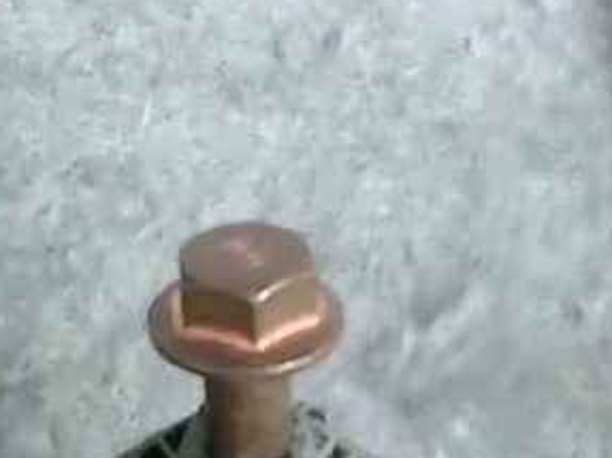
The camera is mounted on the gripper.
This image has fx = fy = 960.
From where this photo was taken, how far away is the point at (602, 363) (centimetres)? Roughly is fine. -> Somewhere near 24 cm.
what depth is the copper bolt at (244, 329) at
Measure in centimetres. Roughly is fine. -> I'd estimate 10 cm.
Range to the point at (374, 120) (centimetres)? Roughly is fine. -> Close to 26 cm.
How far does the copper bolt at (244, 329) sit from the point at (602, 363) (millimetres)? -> Around 155 mm.
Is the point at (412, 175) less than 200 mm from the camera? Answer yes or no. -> no
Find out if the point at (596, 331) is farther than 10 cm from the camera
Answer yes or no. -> yes
